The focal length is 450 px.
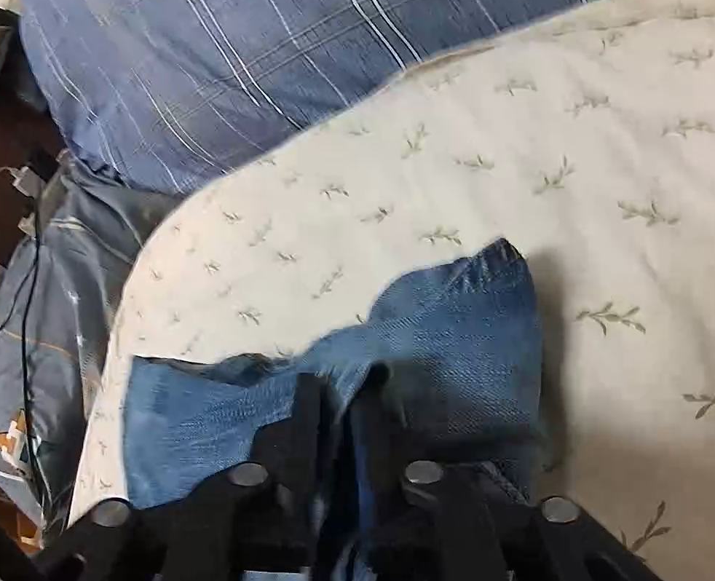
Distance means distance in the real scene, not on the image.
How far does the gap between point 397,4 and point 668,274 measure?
262 mm

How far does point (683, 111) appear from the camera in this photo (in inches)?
5.59

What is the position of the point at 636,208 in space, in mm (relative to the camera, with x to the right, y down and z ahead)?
(105, -29, 143)

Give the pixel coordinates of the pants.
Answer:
(451, 338)

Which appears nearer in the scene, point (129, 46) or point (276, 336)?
point (276, 336)

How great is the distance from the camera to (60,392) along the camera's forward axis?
45.3 cm

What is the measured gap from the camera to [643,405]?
113mm

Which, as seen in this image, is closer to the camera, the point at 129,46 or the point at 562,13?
the point at 562,13

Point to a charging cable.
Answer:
[28, 338]

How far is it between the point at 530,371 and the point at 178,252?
37.2 centimetres

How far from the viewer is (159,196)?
559mm

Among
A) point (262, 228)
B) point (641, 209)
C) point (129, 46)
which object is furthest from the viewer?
point (129, 46)

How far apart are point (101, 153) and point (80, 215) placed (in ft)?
0.32

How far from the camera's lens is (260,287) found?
0.976 ft

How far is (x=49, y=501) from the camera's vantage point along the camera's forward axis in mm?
406

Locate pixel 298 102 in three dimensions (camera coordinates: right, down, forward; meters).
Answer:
(-0.052, -0.169, 0.377)

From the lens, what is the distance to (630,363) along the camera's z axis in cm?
12.2

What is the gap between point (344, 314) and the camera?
0.24 meters

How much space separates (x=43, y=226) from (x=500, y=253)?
684mm
